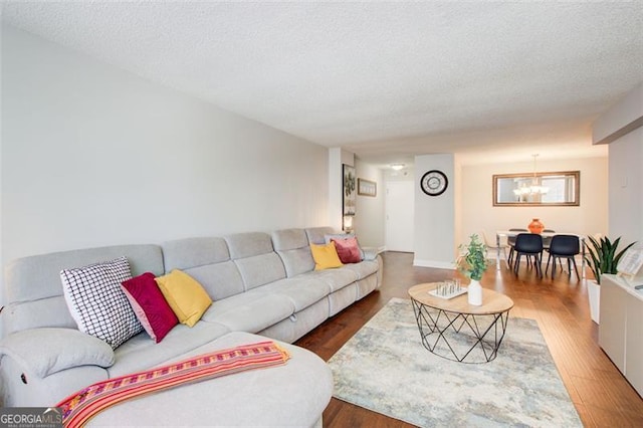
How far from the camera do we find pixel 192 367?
141cm

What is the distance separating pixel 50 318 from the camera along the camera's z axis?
167 centimetres

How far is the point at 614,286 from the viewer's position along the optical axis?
2.35 metres

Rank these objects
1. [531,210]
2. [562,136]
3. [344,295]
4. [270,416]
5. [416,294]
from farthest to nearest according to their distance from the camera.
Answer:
[531,210], [562,136], [344,295], [416,294], [270,416]

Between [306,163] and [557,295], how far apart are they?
4.01 m

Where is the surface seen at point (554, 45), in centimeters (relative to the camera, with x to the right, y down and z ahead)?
(153, -111, 197)

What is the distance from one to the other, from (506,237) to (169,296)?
6.65 m

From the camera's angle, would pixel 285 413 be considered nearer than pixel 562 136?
Yes

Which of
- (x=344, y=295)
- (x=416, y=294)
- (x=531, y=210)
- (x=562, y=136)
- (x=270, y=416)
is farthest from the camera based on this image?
(x=531, y=210)

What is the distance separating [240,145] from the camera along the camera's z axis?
3467 mm

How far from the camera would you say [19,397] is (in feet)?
4.43

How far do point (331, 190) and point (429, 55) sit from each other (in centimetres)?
347

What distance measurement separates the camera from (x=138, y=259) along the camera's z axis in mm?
2197

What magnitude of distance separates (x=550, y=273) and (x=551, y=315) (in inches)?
103

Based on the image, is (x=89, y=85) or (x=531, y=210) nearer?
(x=89, y=85)

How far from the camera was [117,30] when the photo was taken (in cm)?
182

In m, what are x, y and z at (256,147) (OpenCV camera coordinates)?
(-0.80, -0.83, 3.71)

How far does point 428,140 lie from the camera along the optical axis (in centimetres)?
471

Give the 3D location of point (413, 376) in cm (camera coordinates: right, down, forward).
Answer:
(67, 118, 217)

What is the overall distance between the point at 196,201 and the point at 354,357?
2.03 metres

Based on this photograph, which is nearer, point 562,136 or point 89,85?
point 89,85

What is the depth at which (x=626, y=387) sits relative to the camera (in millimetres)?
2029

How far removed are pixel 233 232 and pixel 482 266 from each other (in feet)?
8.20
